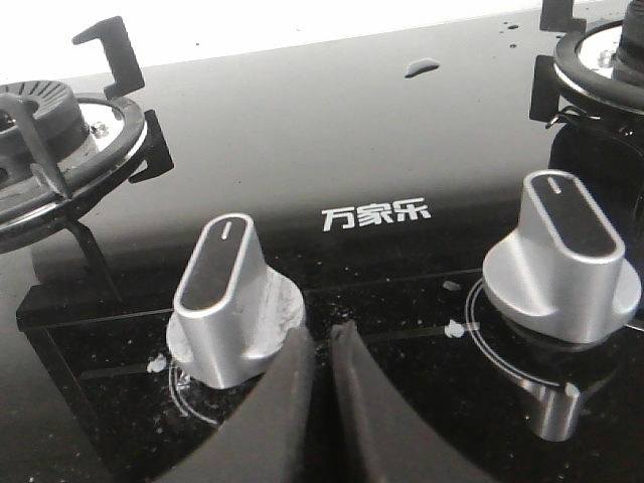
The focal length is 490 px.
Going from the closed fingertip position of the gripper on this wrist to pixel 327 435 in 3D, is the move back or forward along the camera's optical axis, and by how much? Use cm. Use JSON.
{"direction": "back", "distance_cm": 1.9}

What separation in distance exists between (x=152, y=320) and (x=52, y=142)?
151 millimetres

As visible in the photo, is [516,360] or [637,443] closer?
[637,443]

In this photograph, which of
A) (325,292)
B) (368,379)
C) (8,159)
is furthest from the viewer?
(8,159)

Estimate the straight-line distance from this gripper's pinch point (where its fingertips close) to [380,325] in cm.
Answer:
5.3

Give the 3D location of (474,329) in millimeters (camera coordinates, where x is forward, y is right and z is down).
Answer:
(159, 48, 35)

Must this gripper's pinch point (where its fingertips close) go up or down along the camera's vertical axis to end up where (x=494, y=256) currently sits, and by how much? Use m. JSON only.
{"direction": "up", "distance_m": 0.022}

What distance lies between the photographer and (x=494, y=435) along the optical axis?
13.0 centimetres

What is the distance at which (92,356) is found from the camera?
0.569ft

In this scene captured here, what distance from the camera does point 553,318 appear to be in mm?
132

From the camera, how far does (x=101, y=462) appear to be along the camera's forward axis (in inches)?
5.49

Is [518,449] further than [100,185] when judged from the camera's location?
No

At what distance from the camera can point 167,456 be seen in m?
0.138

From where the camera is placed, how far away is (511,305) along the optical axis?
0.456ft

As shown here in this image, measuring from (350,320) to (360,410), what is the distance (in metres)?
0.089

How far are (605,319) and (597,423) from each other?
2.7cm

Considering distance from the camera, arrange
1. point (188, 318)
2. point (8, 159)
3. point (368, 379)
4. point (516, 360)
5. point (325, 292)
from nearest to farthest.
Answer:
point (368, 379) → point (188, 318) → point (516, 360) → point (325, 292) → point (8, 159)

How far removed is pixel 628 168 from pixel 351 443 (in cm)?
20.3

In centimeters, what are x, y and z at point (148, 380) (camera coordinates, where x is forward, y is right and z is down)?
(16.1, -5.6, 5.1)

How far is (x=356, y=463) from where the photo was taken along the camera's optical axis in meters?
0.069

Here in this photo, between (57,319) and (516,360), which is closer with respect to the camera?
(516,360)

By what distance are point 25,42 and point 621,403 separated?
22.62 inches

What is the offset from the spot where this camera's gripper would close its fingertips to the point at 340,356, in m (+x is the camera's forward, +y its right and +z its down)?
(-0.020, 0.004, -0.007)

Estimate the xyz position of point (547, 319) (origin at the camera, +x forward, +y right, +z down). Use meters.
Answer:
(0.133, 0.060, 0.026)

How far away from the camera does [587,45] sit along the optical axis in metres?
0.321

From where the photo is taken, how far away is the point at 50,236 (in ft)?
0.796

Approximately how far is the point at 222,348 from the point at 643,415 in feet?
0.361
